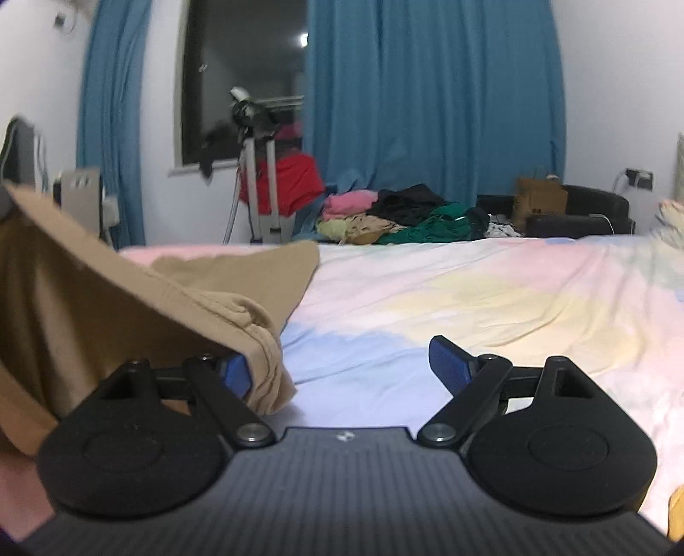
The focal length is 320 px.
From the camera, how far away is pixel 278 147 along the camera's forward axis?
4.207 feet

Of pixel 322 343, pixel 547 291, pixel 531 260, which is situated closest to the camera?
pixel 322 343

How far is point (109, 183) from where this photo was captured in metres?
1.514

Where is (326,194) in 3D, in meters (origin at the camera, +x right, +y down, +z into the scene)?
(-0.096, -0.345, 1.494)

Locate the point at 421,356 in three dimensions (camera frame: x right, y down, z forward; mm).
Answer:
(78, 94, 316)

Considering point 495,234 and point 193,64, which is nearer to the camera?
point 495,234

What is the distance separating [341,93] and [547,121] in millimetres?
1194

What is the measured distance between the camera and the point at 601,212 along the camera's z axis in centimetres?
116.8

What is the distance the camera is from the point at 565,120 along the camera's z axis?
55.81 inches

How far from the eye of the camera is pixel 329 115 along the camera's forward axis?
1.455 m

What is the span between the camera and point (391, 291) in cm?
46.2

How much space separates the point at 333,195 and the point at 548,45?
161.1 centimetres

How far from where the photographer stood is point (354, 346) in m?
0.337

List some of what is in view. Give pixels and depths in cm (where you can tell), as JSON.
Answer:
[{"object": "tan garment", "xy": [128, 300]}, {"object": "bed", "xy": [470, 291], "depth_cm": 45.3}]

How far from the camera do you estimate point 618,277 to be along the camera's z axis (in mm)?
460

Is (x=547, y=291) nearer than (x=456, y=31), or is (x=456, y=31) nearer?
(x=547, y=291)

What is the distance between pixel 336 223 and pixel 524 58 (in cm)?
144.3

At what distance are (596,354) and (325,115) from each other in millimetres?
1507
